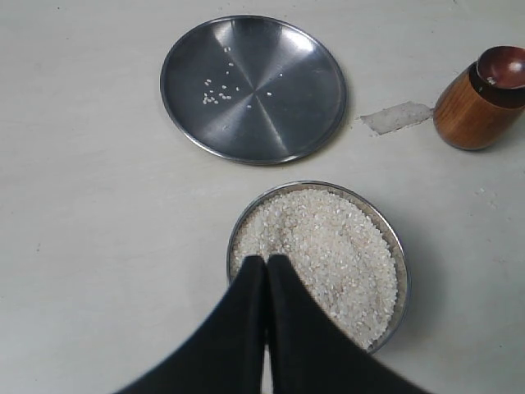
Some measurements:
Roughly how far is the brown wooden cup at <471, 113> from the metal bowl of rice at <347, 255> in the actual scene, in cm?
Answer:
Somewhere around 20.7 cm.
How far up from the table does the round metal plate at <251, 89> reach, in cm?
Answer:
Its top is 1.6 cm up.
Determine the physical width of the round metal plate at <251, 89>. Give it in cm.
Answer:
Close to 20.2 cm.
